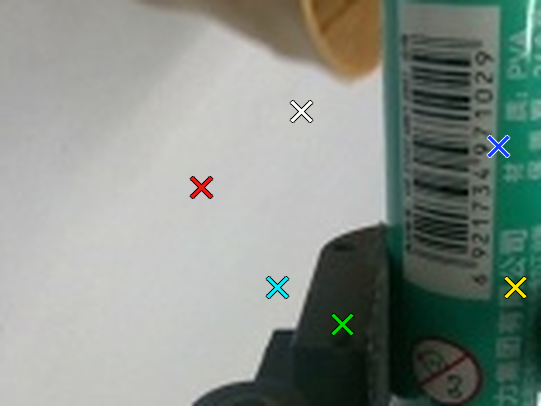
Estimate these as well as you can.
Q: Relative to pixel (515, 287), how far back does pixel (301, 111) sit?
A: 9.0 inches
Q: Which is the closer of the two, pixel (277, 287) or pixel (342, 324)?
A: pixel (342, 324)
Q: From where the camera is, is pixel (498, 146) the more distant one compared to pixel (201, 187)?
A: nope
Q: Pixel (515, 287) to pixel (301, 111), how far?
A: 9.2 inches
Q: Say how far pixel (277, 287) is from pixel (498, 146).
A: 11.2 inches
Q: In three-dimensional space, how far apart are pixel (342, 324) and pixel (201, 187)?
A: 8.0 inches
